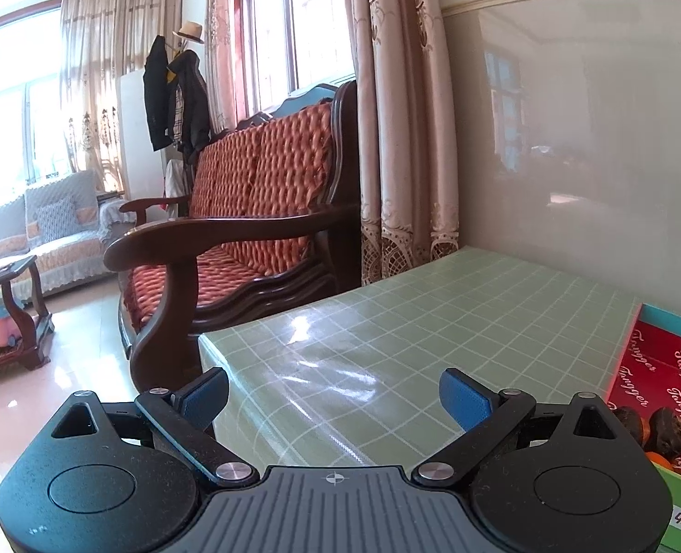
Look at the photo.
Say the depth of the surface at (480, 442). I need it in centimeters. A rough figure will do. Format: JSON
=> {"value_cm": 7}
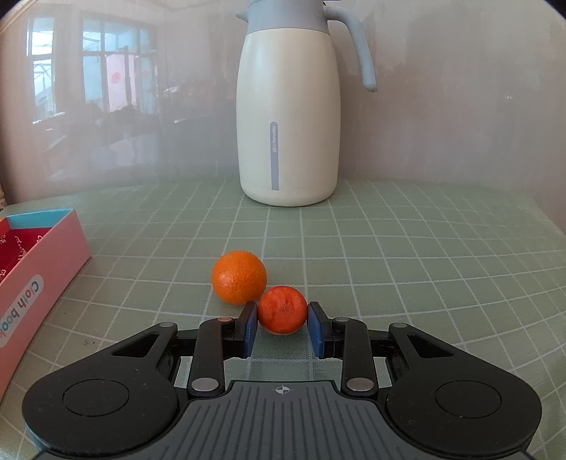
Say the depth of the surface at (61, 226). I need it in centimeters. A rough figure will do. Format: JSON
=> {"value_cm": 18}
